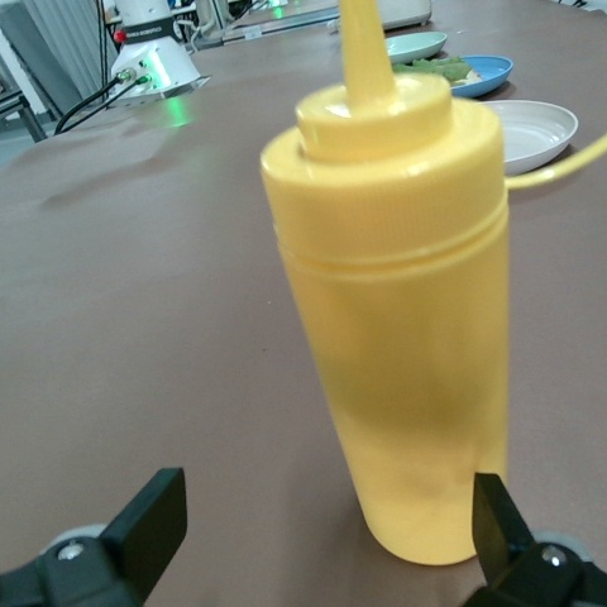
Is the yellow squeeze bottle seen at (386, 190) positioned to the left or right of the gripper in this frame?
right

